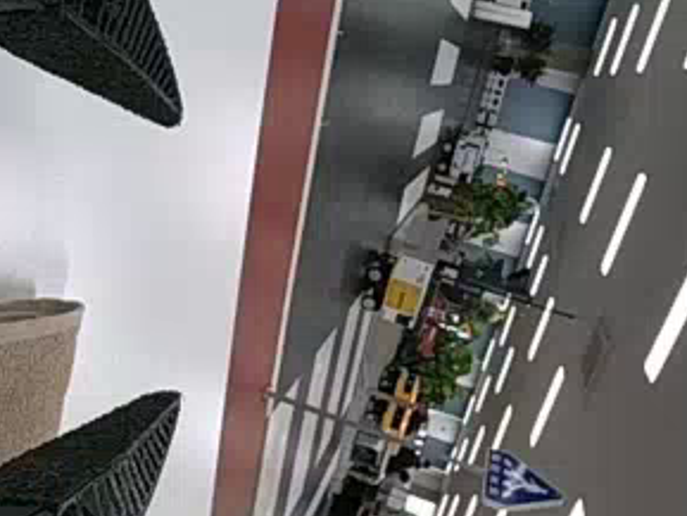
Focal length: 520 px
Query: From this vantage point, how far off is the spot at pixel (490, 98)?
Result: Somewhere near 1365.3 cm.
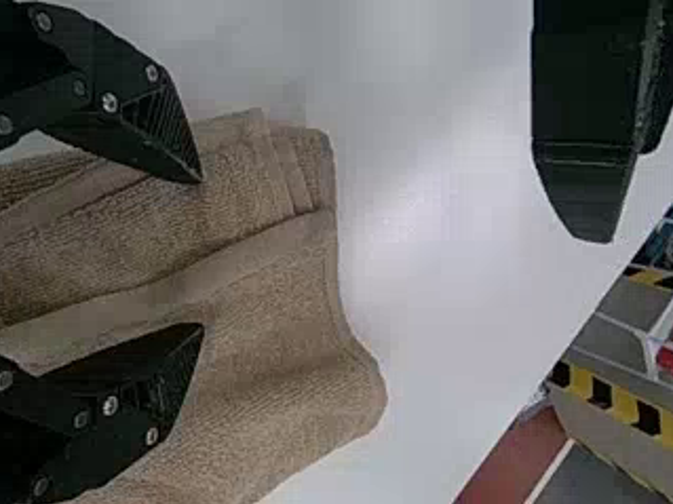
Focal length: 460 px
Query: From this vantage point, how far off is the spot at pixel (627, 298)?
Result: Somewhere near 204.7 cm.
